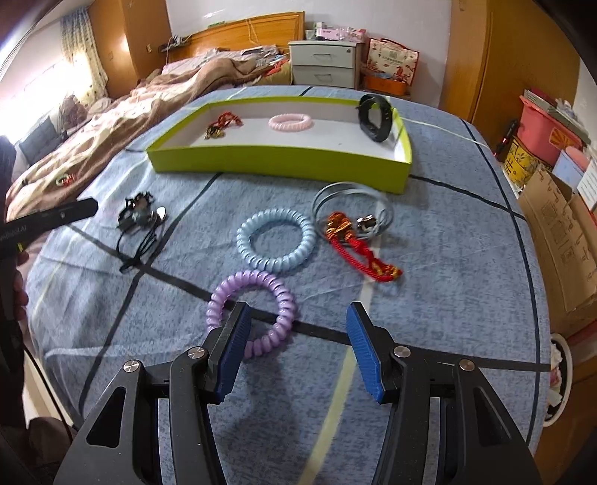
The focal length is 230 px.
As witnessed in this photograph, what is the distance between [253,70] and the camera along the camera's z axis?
101.1 centimetres

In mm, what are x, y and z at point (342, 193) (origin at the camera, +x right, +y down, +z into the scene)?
(37, -46, 180)

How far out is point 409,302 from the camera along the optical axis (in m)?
0.126

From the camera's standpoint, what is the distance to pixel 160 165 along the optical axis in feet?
0.715

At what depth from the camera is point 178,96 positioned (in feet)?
2.222

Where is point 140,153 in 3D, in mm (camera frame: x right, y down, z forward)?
(-245, -153, 274)

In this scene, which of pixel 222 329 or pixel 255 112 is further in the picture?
pixel 255 112

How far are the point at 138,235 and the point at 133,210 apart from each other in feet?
0.120

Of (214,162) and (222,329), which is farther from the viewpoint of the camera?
(214,162)

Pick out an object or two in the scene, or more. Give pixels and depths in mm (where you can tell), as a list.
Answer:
- lime-green tray [275,163]: 188 mm
- purple spiral coil bracelet [252,312]
- blue patterned cloth [429,291]: 128 mm

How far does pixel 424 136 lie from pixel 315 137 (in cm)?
15.4

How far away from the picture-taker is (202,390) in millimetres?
61

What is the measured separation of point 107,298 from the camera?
13.2cm

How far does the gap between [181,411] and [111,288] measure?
14.7cm

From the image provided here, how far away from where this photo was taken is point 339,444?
0.082m

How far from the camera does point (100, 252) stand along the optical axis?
16.0cm

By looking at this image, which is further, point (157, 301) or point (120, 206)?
point (120, 206)

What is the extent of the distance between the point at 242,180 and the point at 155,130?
30.1cm
